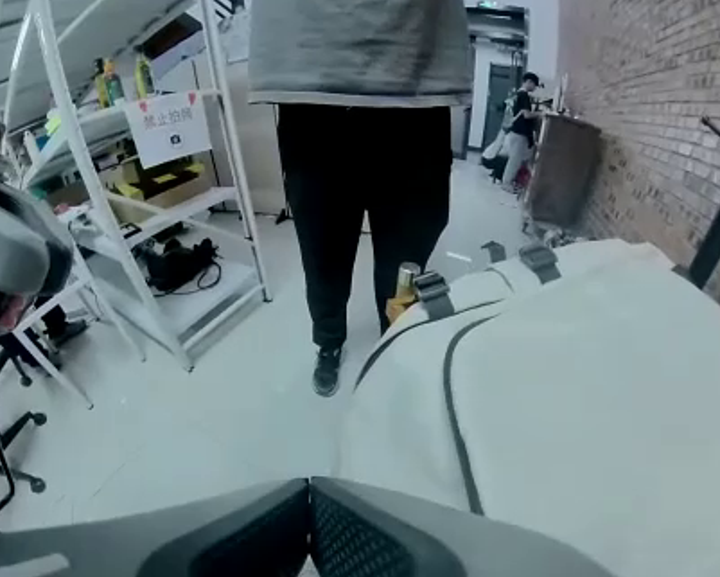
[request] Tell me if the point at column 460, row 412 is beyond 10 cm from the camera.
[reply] Yes.
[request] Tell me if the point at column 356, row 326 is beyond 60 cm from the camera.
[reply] Yes.
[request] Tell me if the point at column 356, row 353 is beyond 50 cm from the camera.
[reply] Yes.
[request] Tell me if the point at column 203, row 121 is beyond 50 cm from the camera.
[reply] Yes.
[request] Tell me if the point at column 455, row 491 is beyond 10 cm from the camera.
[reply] Yes.
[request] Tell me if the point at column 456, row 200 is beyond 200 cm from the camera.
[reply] Yes.
